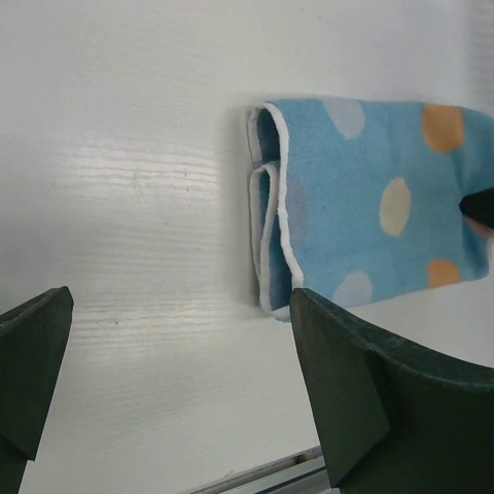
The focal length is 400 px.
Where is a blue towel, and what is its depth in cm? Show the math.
Location: (359, 182)
Edge pixels: (377, 102), (384, 299)
Span in pixels = √((384 - 377)² + (299 - 102)²) = 197 px
True span ≈ 14.2 cm
Depth = focal length · true span / span in pixels = 400 · 14.2 / 197 = 28.8 cm
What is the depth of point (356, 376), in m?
0.091
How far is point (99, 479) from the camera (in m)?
0.213
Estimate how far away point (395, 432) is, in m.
0.073
